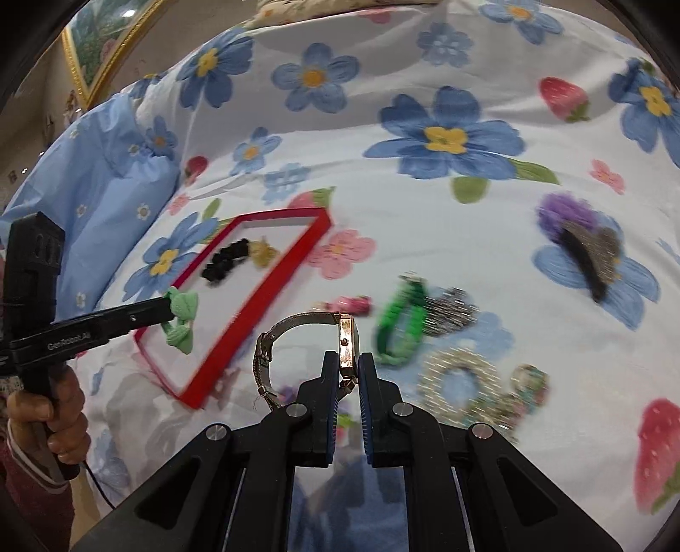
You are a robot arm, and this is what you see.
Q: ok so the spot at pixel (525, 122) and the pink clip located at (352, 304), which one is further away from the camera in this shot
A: The spot at pixel (525, 122).
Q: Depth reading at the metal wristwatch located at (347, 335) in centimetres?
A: 13.3 cm.
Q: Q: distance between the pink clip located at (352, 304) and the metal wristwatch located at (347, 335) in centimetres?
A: 10.2 cm.
